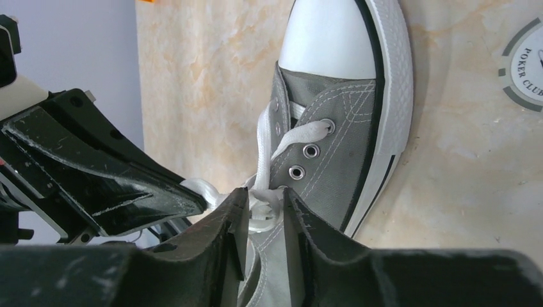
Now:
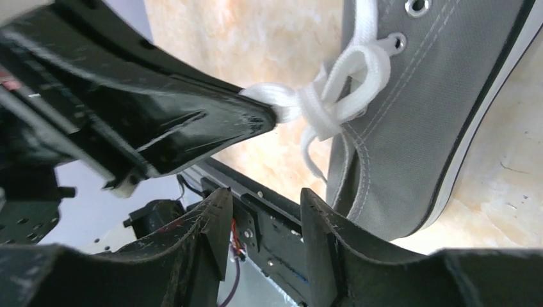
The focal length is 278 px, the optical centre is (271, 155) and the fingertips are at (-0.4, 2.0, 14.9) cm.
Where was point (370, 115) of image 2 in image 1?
[267, 233]
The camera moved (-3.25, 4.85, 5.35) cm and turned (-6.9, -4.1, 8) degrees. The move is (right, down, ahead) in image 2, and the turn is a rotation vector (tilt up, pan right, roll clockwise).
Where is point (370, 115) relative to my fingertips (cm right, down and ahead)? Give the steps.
Match in image 1: (267, 233)
Lens distortion: small
Corrected for the turn = (267, 233) rotated by (6.9, 4.1, -8) degrees = (295, 197)
Parallax in y = 197 - 115 = 82 px
Pixels from centre = 197 - 155 = 42 px
Depth = (focal length × move down - pixels from centre × move ahead) / parallax = (278 × 4.85 - 42 × 5.35) / 82 = (1348.3 - 224.7) / 82 = 1123.6 / 82 = 13.7 cm
Right of the camera = (x - centre x) × depth / focal length = (370 - 271) × 13.7 / 278 = 4.9 cm
Down from the camera = (y - centre y) × depth / focal length = (115 - 155) × 13.7 / 278 = -2.0 cm
From the fingertips = (right, down, depth) - fingertips = (4.9, -2.0, 13.7) - (-0.4, 2.0, 14.9) = (5.3, -4.0, -1.2) cm
Is that point where the fingertips would close? no
